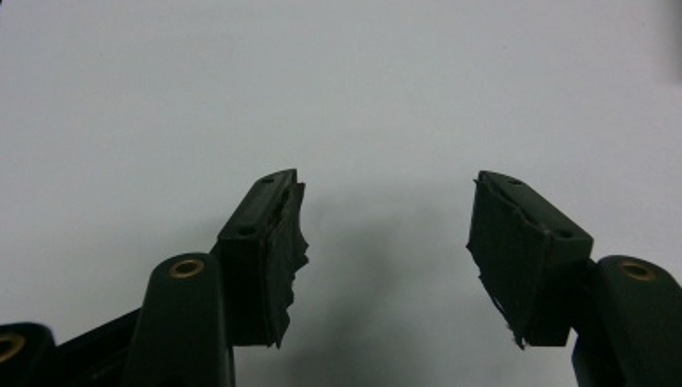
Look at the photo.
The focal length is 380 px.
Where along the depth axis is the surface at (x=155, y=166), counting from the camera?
159 millimetres
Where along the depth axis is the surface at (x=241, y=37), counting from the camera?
198 millimetres
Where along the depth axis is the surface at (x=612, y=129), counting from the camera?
167 millimetres
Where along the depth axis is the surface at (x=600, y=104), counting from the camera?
174 millimetres
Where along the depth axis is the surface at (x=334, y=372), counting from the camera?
120 millimetres
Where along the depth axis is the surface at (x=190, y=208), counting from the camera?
149 millimetres
